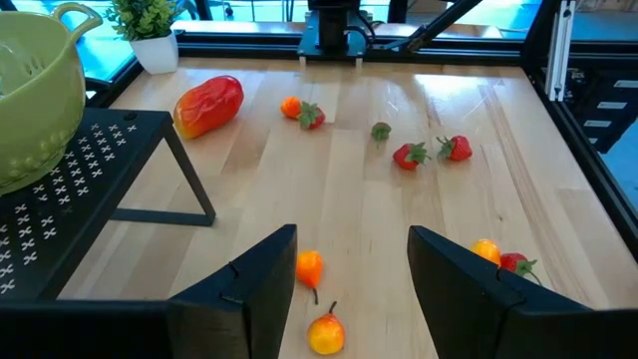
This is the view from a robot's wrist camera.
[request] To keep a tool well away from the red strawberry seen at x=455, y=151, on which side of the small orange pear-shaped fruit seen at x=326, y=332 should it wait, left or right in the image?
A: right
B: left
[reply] B
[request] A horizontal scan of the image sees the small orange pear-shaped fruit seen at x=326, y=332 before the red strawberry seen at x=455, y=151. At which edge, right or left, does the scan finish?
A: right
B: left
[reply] A
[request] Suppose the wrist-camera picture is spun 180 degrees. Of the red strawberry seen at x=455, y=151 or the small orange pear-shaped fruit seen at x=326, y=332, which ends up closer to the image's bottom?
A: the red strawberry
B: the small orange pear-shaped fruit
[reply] A
